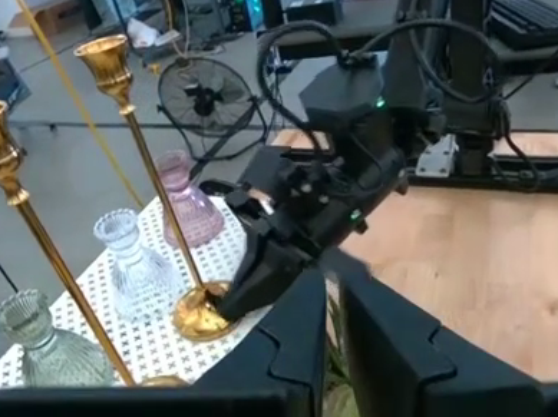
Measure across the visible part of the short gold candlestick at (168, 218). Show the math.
Real size: about 24.2 cm
Opposite edges: (102, 37), (213, 338)
Apparent size = sqrt((213 - 102)^2 + (338 - 37)^2) = 321 px
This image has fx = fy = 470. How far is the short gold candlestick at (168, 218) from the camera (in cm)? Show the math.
Depth = focal length * real size / apparent size = 470 * 24.2 / 321 = 35.4 cm
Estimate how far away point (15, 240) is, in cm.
241.4
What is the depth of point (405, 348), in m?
0.066
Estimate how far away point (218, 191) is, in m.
0.782
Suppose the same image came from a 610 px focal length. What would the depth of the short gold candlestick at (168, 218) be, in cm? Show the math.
Depth = focal length * real size / apparent size = 610 * 24.2 / 321 = 46.0 cm
